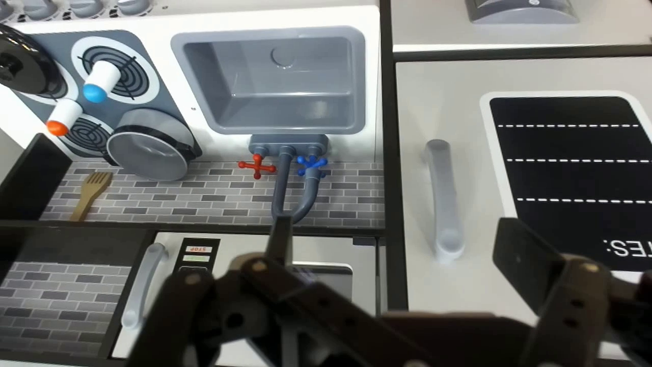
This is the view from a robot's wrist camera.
Find a pot and give the pixel. Don't guess: give 'null' if it isn't shown. -> (153, 148)
How long would the sink be if I held it up to a ruler? Don't guess: give 'null' if it isn't shown. -> 257 mm
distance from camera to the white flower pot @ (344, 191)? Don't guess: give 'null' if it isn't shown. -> null
